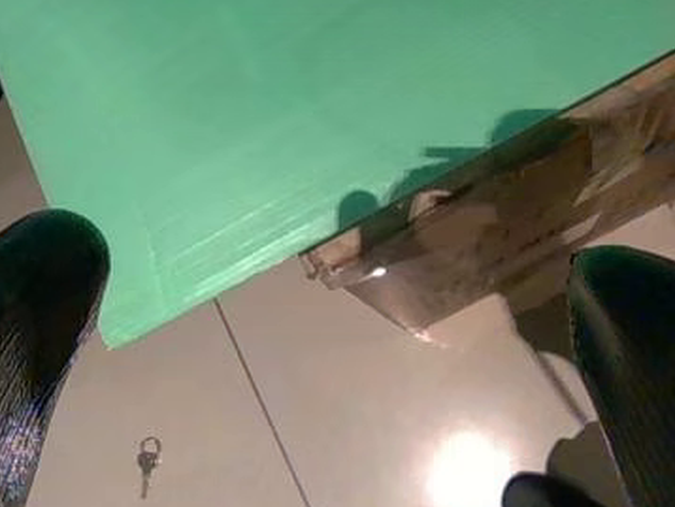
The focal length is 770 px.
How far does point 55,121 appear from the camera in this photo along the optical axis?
12.64 inches

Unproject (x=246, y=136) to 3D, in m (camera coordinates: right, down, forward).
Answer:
(-0.038, -0.048, 0.309)

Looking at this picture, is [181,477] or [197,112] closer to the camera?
[197,112]

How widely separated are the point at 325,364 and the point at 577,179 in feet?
1.48

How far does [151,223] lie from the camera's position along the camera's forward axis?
1.014 feet

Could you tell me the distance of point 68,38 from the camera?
32.6 cm

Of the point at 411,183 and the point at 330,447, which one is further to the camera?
the point at 330,447

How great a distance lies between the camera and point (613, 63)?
293 mm

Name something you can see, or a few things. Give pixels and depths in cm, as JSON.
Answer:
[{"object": "small stray key", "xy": [144, 460], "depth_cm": 82.9}]

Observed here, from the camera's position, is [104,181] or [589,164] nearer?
[104,181]

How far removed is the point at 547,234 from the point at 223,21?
33.1 centimetres

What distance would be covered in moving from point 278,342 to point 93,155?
52.8cm

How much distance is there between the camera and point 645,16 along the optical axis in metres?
0.29

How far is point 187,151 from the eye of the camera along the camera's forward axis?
31.1 cm

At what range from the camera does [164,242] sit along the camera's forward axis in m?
0.31

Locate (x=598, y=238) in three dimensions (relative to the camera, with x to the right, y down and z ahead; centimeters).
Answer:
(25.3, -1.5, 76.9)

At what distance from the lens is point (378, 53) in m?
0.30

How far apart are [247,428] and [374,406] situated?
13.7 cm
